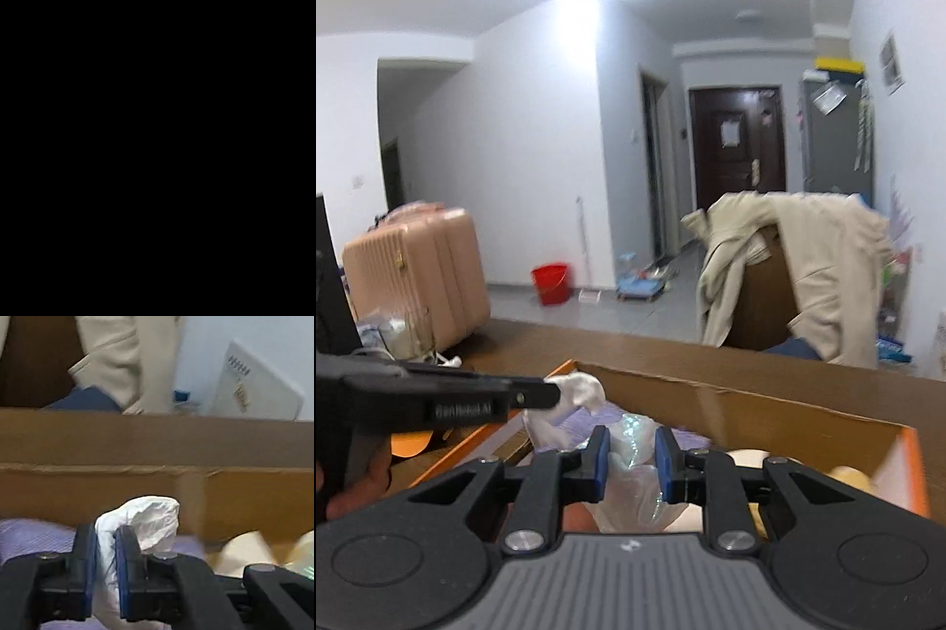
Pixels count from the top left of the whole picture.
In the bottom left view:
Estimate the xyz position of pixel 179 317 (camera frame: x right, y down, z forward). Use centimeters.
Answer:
(5.4, -34.4, 95.2)

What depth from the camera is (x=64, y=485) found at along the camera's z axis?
269 millimetres

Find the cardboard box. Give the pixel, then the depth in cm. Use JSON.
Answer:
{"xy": [86, 481], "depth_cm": 27.2}

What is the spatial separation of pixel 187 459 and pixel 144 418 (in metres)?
0.081

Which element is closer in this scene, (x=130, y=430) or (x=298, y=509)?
(x=298, y=509)

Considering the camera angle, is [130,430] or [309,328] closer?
[130,430]

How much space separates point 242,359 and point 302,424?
2.806 feet

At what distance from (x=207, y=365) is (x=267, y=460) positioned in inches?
47.39

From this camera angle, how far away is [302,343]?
3.719 feet

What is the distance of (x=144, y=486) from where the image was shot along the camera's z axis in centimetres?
28.8

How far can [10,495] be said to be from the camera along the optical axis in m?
0.260

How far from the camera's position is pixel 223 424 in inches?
20.60

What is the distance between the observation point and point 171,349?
96.1cm

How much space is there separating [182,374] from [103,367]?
93.1 cm

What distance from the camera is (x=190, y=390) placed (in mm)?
1737

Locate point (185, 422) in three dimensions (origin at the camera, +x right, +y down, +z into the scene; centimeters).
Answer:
(3.3, -5.7, 50.3)

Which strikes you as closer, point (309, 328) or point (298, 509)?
point (298, 509)

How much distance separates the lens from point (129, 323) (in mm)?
910
